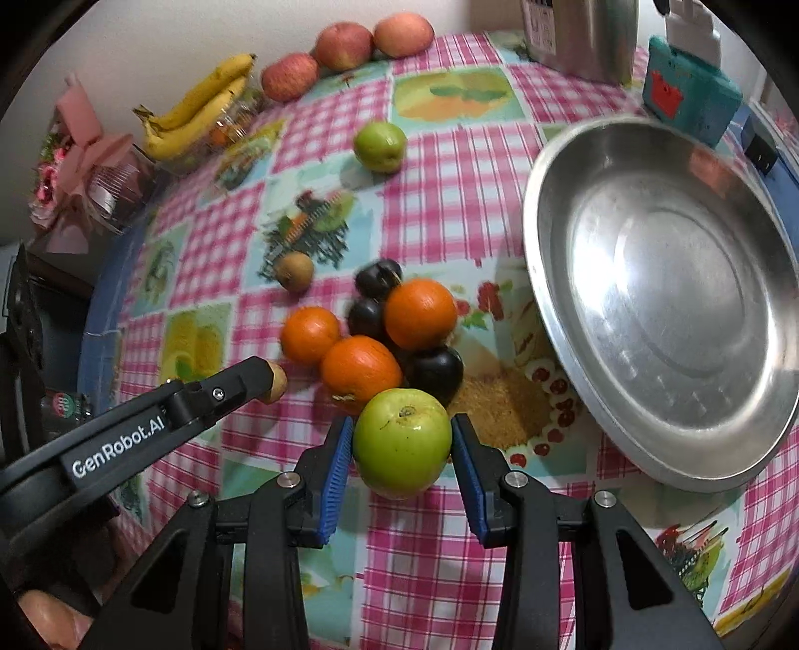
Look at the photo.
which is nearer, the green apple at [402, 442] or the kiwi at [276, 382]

The green apple.

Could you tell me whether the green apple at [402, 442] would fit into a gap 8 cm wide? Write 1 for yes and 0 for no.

1

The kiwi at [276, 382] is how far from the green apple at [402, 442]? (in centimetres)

8.8 cm.

